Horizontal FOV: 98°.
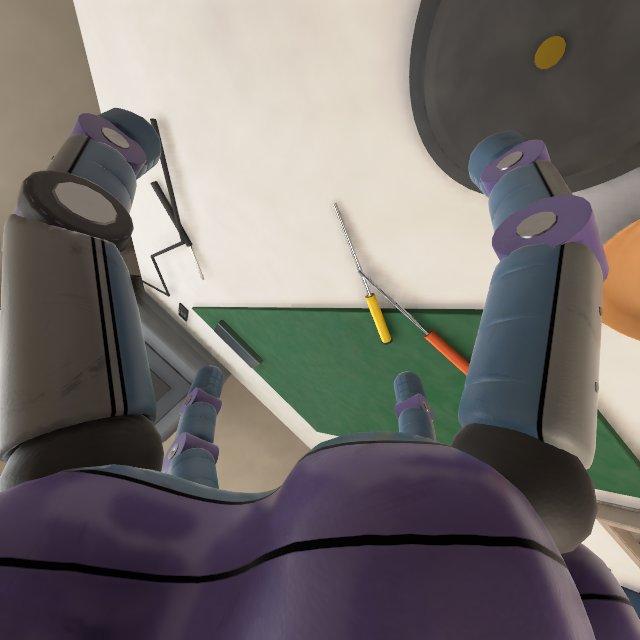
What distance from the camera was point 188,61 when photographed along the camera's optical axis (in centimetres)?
50.7

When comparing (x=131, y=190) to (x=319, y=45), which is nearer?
(x=131, y=190)

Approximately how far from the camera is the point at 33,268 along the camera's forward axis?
5.6 centimetres

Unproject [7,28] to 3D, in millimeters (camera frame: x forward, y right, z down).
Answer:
(1035, -1171, -1092)

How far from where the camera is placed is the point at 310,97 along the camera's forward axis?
0.421 metres

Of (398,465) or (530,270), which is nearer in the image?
(398,465)

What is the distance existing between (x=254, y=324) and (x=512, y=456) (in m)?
1.115

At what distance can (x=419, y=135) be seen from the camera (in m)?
0.370

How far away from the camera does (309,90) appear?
0.415m

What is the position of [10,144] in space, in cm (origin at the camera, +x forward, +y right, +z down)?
(133.0, -148.9, -84.4)

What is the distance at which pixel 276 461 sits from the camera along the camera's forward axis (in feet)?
9.281

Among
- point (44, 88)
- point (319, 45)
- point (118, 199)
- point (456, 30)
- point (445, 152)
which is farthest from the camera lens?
point (44, 88)

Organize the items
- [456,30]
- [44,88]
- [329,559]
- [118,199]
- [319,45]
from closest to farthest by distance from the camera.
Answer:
[329,559], [118,199], [456,30], [319,45], [44,88]

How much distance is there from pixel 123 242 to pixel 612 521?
3.166 ft

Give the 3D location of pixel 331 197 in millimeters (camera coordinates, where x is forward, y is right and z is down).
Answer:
(518, 22, -230)

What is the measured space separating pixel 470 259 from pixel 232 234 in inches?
25.02

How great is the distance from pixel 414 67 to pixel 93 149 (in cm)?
38.0

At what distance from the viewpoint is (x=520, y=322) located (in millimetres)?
60

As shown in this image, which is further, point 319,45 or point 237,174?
point 237,174

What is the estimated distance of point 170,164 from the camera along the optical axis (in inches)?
29.88

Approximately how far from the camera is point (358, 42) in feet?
1.126

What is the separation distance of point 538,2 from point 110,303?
1.189 feet

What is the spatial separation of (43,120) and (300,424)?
215.3 cm
